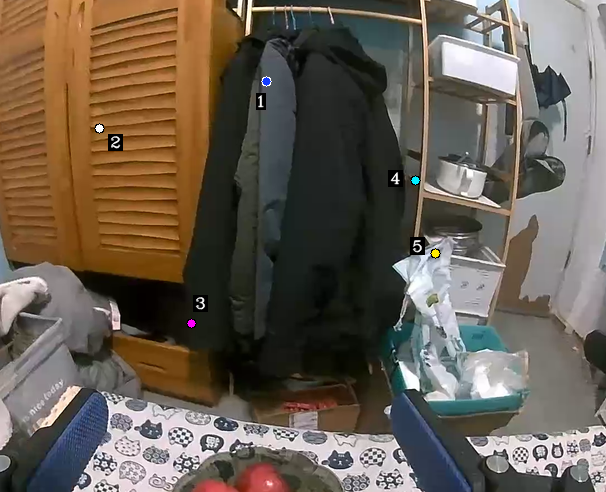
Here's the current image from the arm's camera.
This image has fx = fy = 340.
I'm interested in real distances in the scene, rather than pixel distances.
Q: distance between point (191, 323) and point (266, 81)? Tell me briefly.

Roughly 552 millimeters in a straight line.

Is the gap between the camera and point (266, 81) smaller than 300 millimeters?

No

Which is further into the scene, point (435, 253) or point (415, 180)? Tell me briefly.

Point (415, 180) is farther.

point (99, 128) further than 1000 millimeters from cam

No

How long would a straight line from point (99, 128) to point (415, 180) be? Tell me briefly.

910 millimeters

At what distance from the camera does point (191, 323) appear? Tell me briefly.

Close to 733 millimeters.

